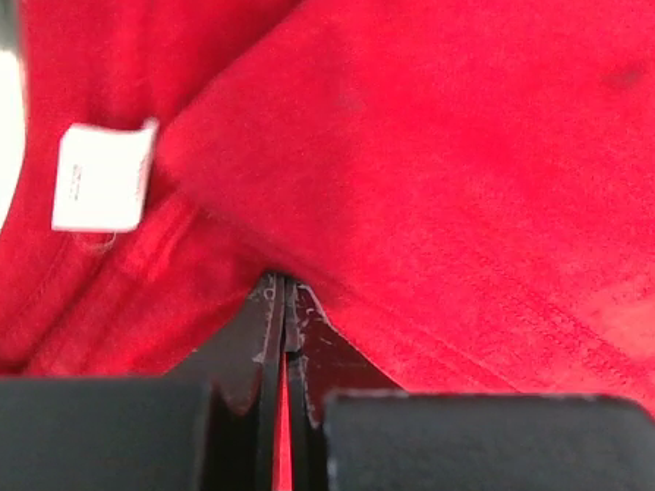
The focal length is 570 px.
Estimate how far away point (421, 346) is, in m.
0.155
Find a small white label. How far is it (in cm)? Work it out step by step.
Position in the image: (104, 166)
Edges: (98, 231), (109, 129)
Size in pixels = √((109 − 98)² + (231 − 129)²) = 103 px
Real size ≈ 2.5 cm
Distance from the camera = focal length × real size ÷ size in pixels = 570 × 2.5 ÷ 103 = 13.8 cm
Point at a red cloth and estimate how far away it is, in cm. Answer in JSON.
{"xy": [453, 93], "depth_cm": 13.3}
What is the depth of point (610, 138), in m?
0.140
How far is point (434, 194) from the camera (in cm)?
13.9
